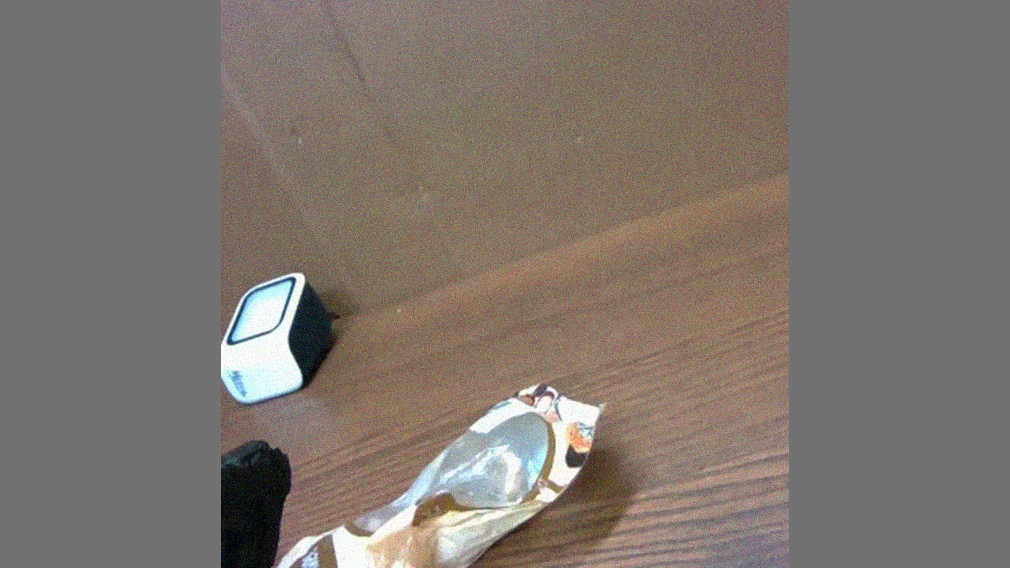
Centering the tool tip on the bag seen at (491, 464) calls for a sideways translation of 0.03 metres to the left.
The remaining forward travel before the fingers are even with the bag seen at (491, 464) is 0.14 metres.
